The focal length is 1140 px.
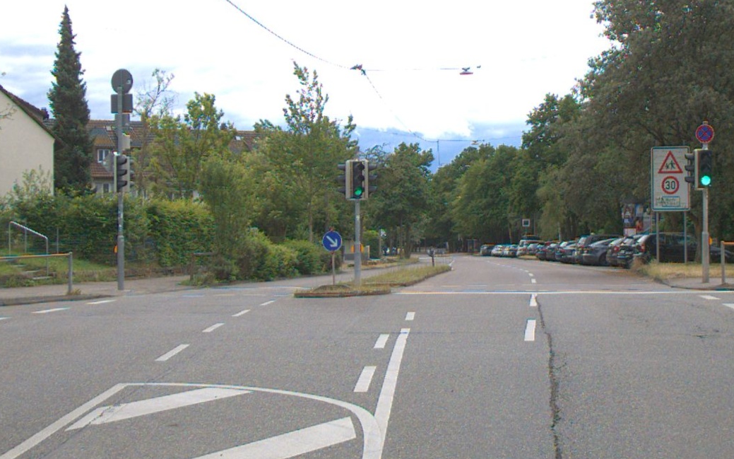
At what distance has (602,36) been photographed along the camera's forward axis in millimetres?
38567

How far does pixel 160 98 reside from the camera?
67.6 m

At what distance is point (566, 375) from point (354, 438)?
3.28 meters

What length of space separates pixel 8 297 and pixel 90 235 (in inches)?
426

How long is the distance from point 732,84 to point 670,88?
9.31ft

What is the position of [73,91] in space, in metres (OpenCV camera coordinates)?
(-20.14, -9.00, 78.86)

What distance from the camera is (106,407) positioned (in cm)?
909

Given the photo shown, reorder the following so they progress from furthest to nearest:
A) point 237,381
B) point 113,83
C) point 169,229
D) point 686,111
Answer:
point 169,229 > point 686,111 > point 113,83 > point 237,381

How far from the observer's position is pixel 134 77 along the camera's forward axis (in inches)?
1120

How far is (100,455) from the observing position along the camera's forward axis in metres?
7.35

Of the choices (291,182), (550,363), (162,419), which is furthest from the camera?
(291,182)

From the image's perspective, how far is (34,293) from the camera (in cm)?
2655

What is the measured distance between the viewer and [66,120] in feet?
256

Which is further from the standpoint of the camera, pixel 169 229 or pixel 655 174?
pixel 169 229

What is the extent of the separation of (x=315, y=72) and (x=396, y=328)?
35.2 m

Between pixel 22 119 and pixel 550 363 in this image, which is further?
pixel 22 119

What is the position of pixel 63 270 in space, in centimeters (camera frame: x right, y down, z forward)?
(-806, 103, 3077)

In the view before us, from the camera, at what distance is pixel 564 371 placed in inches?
413

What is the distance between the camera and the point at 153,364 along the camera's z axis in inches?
457

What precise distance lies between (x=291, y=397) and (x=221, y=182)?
85.2 ft

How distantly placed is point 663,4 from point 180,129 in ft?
118

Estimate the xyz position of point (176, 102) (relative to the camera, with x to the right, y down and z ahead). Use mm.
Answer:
(-11165, -7080, 67147)
